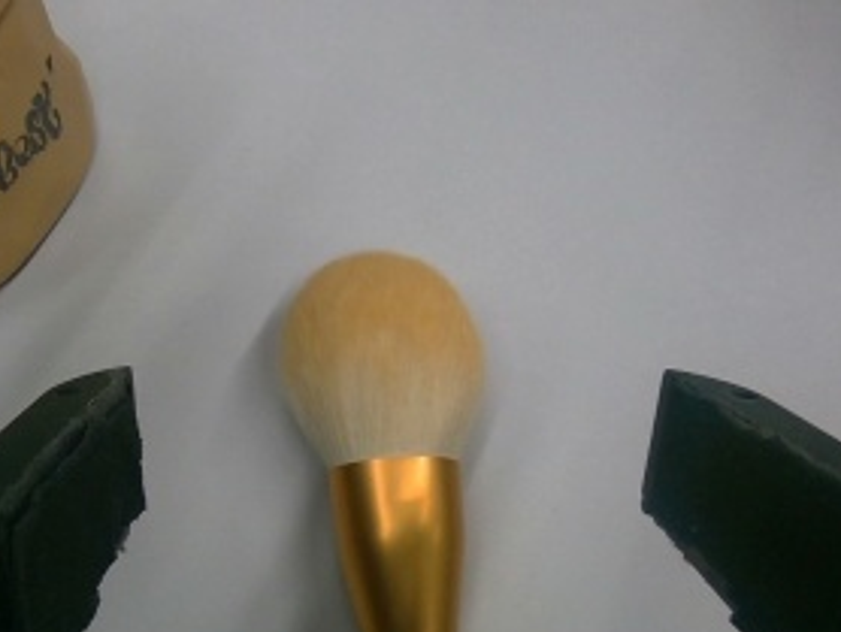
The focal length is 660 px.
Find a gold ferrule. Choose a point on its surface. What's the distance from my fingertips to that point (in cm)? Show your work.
Where the fingertips would meet: at (391, 406), depth ≈ 11.4 cm
Gold ferrule: at (394, 494), depth ≈ 13.6 cm
Forward = object depth - fingertip depth = 13.6 - 11.4 = 2.2 cm
Right of the fingertips ≈ 0.3 cm
Down from the fingertips ≈ 2.0 cm
Straight-line distance = sqrt(forward^2 + right^2 + down^2) = sqrt(2.2^2 + 0.3^2 + 2.0^2) = 3.0 cm
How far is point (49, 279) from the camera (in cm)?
18.1
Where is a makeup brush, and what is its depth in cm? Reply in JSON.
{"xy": [382, 349], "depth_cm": 13.8}
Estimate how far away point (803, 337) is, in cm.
18.1
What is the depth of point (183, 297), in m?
0.180
